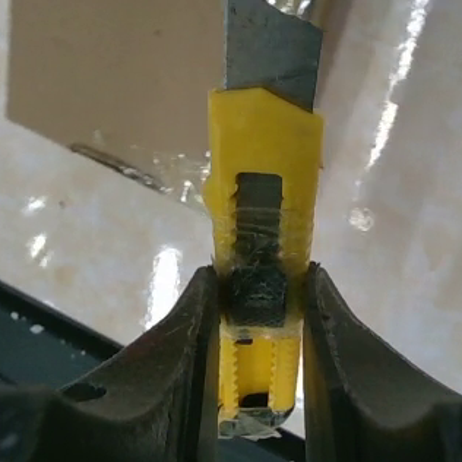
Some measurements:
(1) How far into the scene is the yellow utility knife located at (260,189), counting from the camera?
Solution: 12 cm
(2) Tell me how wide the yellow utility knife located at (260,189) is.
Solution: 2 cm
